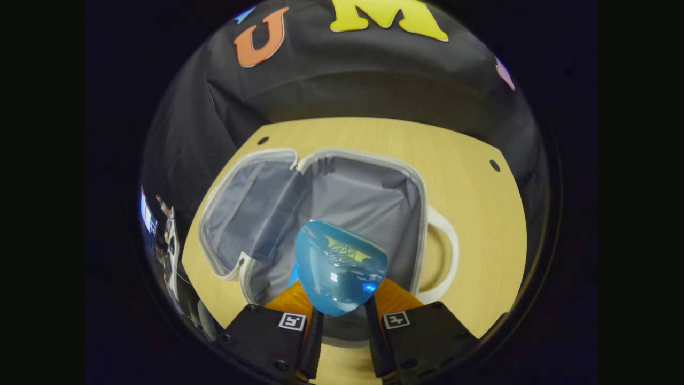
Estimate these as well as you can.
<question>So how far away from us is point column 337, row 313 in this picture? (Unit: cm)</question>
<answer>7.9</answer>
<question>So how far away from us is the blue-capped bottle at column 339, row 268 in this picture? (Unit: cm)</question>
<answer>8.4</answer>
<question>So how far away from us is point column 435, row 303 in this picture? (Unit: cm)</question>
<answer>7.4</answer>
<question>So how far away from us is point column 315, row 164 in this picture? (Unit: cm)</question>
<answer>33.9</answer>
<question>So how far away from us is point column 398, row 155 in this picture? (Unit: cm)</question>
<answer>39.8</answer>
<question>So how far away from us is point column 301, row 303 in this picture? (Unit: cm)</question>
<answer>9.0</answer>
